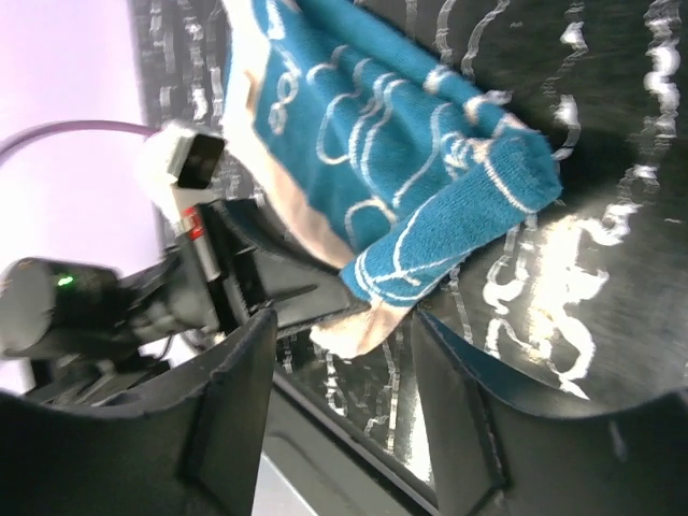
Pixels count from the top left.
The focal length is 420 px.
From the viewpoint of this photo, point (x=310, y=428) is 46.6 centimeters away.
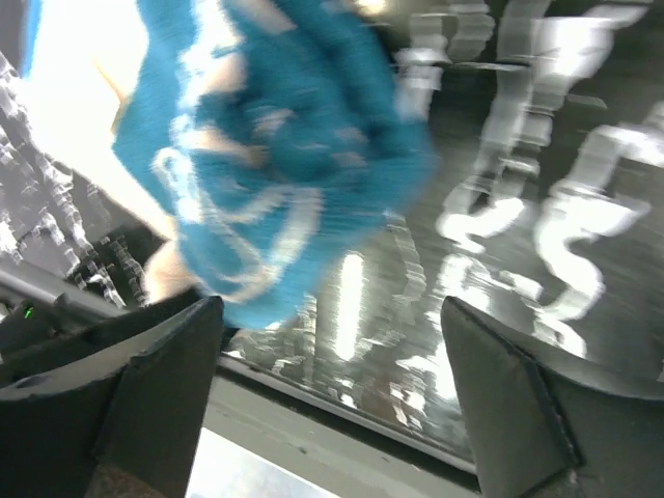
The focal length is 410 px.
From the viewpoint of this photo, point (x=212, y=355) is 13.6 centimeters away.
